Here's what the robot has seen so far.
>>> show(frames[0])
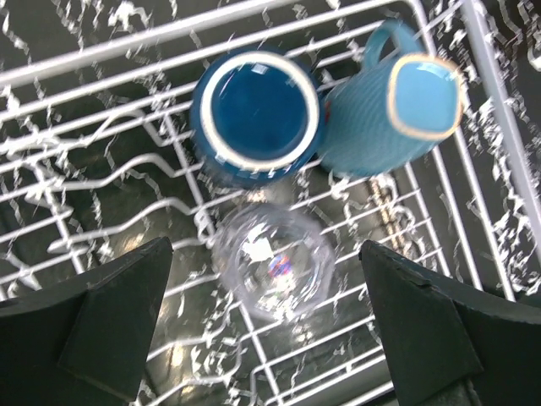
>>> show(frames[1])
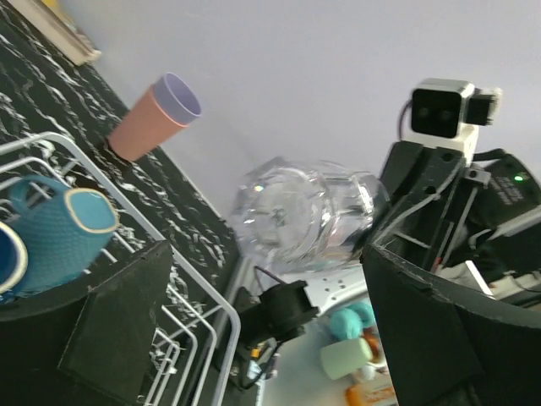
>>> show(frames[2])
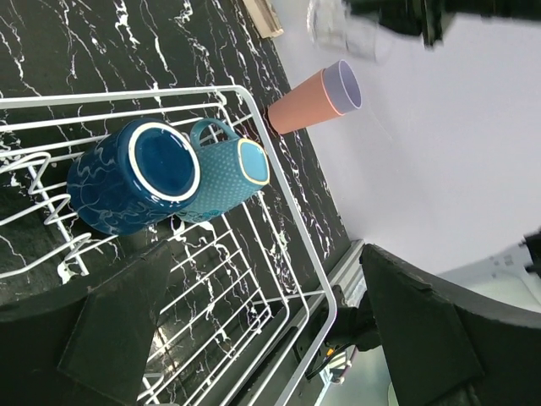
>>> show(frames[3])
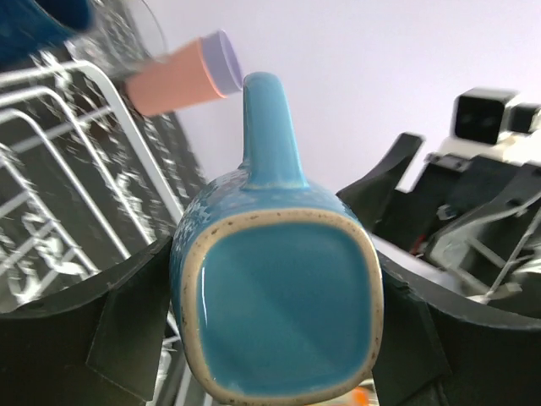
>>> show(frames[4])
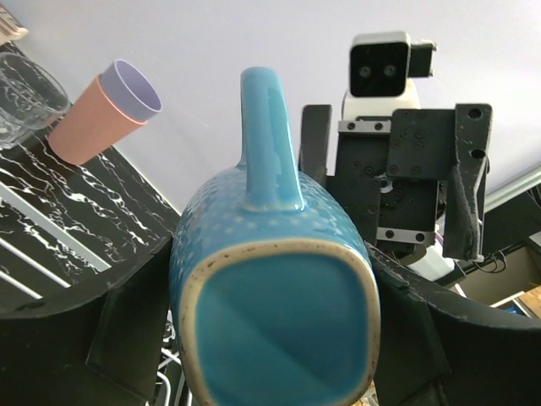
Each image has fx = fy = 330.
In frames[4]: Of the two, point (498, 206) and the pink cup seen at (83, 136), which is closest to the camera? the pink cup seen at (83, 136)
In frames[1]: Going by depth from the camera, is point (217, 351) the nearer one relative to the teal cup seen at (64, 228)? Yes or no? no
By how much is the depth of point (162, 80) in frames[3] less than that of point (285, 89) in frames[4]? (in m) 0.194 metres
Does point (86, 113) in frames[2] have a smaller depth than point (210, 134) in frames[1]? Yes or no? yes
